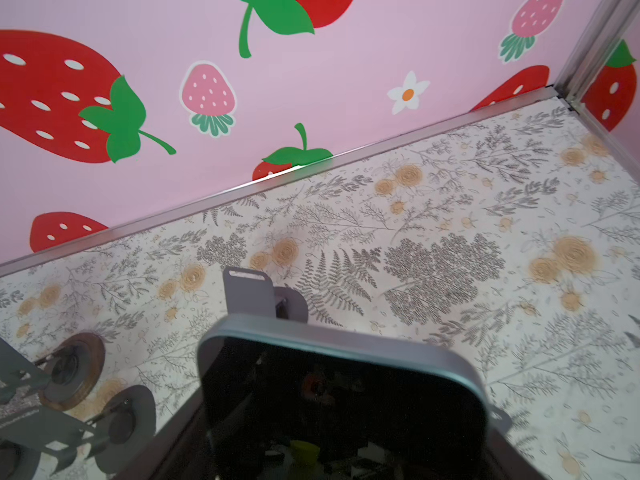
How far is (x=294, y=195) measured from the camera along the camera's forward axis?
0.438 metres

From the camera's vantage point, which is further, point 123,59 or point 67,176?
point 67,176

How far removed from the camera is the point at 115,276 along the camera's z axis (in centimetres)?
45.0

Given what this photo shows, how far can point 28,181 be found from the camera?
16.12 inches

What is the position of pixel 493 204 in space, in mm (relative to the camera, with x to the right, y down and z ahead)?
(238, -46, 359)

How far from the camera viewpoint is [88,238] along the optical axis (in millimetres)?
513

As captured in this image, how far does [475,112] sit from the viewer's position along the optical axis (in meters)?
0.447

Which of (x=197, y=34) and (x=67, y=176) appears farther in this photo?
(x=67, y=176)

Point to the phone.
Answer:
(339,395)

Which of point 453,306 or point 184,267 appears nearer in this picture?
point 453,306

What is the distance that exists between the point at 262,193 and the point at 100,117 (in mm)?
225

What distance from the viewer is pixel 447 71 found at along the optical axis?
1.258ft

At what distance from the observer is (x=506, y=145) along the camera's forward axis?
39.1 cm

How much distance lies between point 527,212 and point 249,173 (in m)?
0.423

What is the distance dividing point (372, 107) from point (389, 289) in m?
0.261

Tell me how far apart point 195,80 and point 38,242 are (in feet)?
1.473

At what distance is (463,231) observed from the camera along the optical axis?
0.353m

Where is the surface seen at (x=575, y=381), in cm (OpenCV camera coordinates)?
(25.8, 13.3, 26.7)
